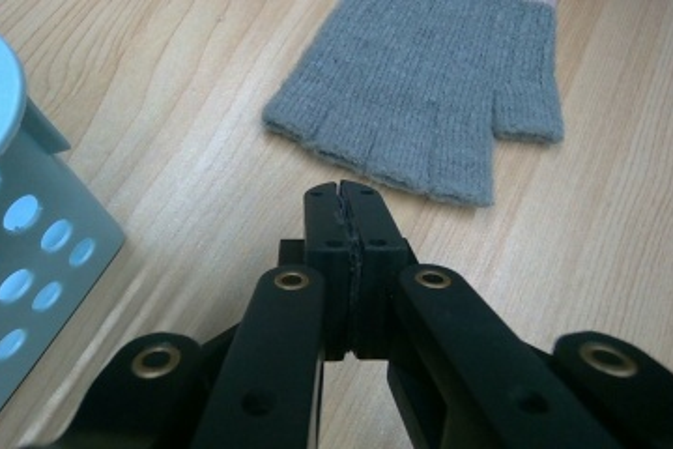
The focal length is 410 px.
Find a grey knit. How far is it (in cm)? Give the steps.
Position in the image: (421, 77)
Opposite edges: (270, 102), (558, 102)
Size in the image = 558 − 270 = 288 px
True size ≈ 12.3 cm
Depth = focal length × true size / size in the image = 410 × 12.3 / 288 = 17.5 cm
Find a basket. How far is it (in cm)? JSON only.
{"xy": [19, 238], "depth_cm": 9.1}
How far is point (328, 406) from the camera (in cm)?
12.7
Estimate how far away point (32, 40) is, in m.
0.174
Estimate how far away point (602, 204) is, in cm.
15.9
